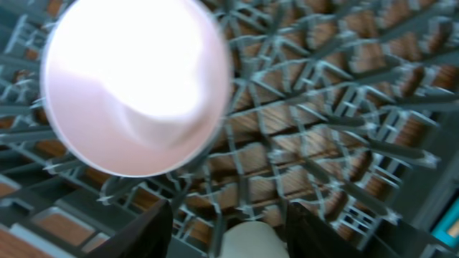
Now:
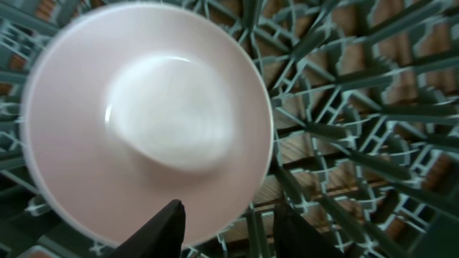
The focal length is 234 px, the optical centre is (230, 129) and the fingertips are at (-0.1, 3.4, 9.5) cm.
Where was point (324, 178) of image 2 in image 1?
[302, 141]
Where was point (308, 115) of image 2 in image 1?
[288, 88]
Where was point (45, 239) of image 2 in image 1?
[61, 202]
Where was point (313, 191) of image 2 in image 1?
[296, 157]
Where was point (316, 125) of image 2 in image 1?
[294, 95]
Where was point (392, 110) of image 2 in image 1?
[360, 76]
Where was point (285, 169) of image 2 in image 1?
[269, 137]
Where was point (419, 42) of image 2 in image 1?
[380, 16]
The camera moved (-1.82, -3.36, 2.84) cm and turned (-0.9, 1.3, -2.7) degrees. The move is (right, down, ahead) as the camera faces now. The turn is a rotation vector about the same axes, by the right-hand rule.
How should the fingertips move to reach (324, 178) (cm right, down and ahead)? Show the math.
In image 1: (302, 141)
Lens distortion: small
Corrected for the turn = (302, 141) rotated by (0.9, -1.3, 2.7) degrees = (296, 140)
Disparity in y = 140 − 178 = -38 px
Pixels from centre = 140 − 129 = 11 px
Depth = (focal length × move down − pixels from centre × move ahead) / disparity = (234 × (-3.36) − 11 × 2.84) / (-38) = (-786.24 − 31.24) / (-38) = -817.48 / (-38) = 21.5 cm
Right of the camera = (x − centre x) × depth / focal length = (324 − 230) × 21.5 / 234 = 8.6 cm
Down from the camera = (y − centre y) × depth / focal length = (178 − 129) × 21.5 / 234 = 4.5 cm
Offset = (right, down, depth) − fingertips = (8.6, 4.5, 21.5) − (-0.1, 3.4, 9.5) = (8.7, 1.1, 12.0) cm
Between the fingers? no
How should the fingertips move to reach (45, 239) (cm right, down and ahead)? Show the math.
In image 1: (61, 202)
Lens distortion: small
Corrected for the turn = (61, 202) rotated by (0.9, -1.3, 2.7) degrees = (50, 191)
Disparity in y = 191 − 239 = -48 px
Pixels from centre = 191 − 129 = 62 px
Depth = (focal length × move down − pixels from centre × move ahead) / disparity = (234 × (-3.36) − 62 × 2.84) / (-48) = (-786.24 − 176.08) / (-48) = -962.32 / (-48) = 20.0 cm
Right of the camera ≈ -16.0 cm
Down from the camera ≈ 9.5 cm
Offset = (right, down, depth) − fingertips = (-16.0, 9.5, 20.0) − (-0.1, 3.4, 9.5) = (-15.9, 6.1, 10.5) cm
Between the fingers? no
